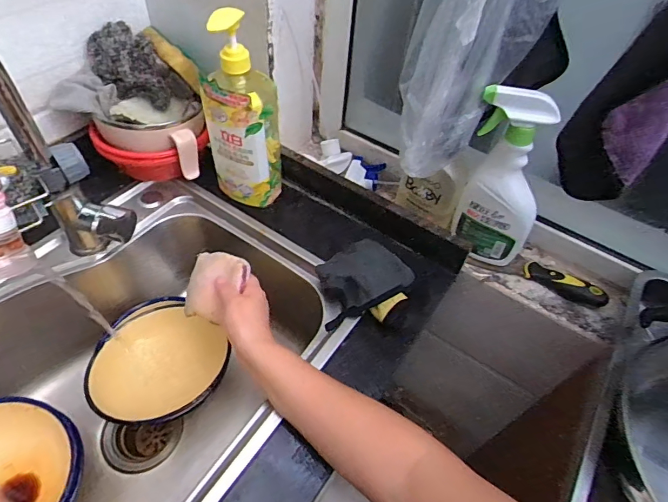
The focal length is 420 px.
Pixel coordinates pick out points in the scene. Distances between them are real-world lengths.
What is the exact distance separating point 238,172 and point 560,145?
44.7 cm

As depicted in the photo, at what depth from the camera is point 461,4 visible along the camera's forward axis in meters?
0.427

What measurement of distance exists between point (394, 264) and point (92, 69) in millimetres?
516

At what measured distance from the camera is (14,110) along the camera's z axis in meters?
0.413

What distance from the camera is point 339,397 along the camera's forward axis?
1.372 feet

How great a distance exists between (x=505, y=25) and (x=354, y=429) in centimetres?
42.6

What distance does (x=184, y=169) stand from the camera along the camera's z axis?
62.8 cm

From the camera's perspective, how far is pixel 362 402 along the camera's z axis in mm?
417

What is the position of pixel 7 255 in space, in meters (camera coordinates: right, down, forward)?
(-0.232, 0.003, 0.302)

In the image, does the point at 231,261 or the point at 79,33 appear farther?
the point at 79,33

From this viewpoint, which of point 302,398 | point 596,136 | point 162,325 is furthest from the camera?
point 162,325

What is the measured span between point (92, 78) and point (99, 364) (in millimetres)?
412

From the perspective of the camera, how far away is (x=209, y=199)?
658 mm

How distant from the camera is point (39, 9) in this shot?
1.802 feet

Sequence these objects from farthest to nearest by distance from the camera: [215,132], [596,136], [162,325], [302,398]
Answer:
[162,325]
[215,132]
[596,136]
[302,398]

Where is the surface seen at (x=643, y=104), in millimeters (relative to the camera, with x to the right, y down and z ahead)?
(276, -131, 377)

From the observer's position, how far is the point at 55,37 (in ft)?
1.896

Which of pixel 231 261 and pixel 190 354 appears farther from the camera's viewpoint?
pixel 190 354

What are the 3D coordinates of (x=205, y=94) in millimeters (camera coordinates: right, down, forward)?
(-163, -199, 538)

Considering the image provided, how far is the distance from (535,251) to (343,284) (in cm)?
31.2

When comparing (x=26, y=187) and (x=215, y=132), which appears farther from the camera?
(x=215, y=132)

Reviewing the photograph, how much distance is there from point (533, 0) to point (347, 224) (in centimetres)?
36.3

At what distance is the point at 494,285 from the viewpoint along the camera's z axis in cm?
60.8
